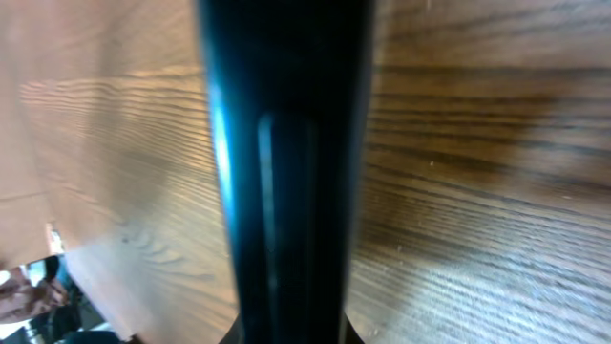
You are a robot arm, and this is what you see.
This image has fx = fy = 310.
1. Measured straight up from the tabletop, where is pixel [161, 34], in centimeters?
0.0 cm
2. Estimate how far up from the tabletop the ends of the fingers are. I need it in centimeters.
5.8 cm
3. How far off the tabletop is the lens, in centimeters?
11.9 cm
